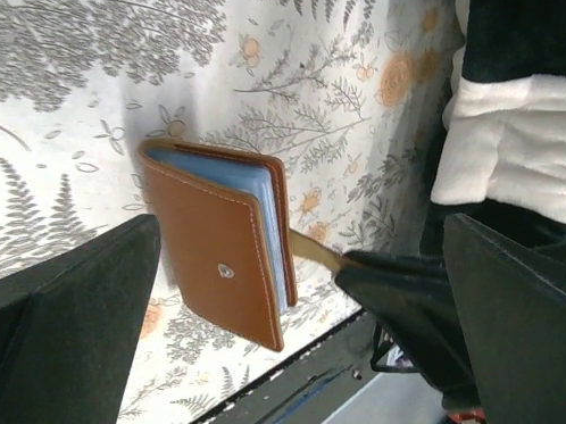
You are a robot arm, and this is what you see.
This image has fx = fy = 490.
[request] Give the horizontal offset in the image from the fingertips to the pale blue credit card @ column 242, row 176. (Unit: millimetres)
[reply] left: 27
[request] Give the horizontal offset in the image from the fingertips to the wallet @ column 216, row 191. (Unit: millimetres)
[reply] left: 38
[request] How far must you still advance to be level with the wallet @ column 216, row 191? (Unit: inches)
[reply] 1.6
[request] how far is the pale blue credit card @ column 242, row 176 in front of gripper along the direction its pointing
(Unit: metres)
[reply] 0.048
